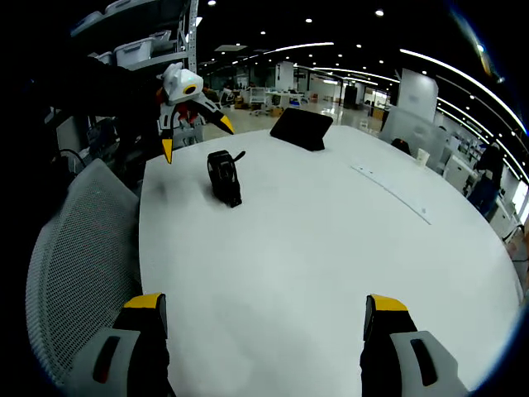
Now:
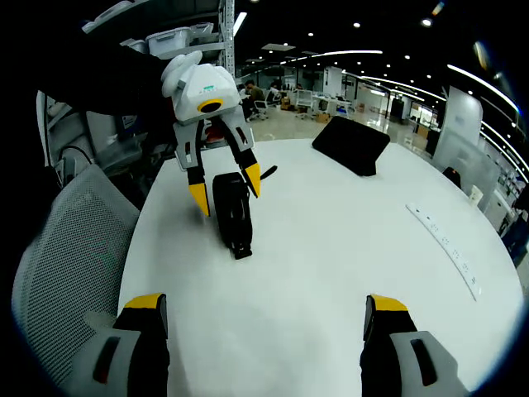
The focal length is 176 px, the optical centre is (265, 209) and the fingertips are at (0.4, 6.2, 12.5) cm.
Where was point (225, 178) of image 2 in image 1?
[215, 154]
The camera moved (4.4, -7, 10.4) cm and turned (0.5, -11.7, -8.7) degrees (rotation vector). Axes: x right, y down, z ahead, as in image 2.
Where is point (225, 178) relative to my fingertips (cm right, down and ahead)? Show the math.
Same point in image 1: (215, 154)
Lens distortion: small
Without the rotation = (215, 154) rotated by (-0.5, 11.7, 8.7) degrees = (261, 153)
Parallax in x = 261 - 225 = 36 px
Pixels from centre = 261 - 265 = -4 px
Depth = (focal length * move right - pixels from centre * move ahead) / parallax = (176 * 4.4 - (-4) * 10.4) / 36 = (774.4 - (-41.6)) / 36 = 816 / 36 = 22.7 cm
Right of the camera ~ -5.4 cm
Down from the camera ~ -4.2 cm
From the fingertips = (right, down, depth) - fingertips = (-5.4, -4.2, 22.7) - (0.4, 6.2, 12.5) = (-5.8, -10.4, 10.2) cm
Between the fingers? no
